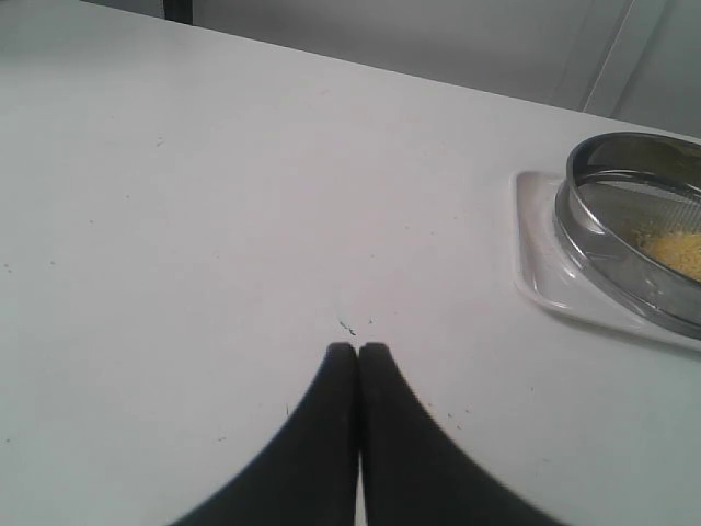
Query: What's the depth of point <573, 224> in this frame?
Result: 41.8 centimeters
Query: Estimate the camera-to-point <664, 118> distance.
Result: 102.2 centimeters
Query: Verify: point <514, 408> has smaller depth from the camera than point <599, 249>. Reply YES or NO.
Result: YES
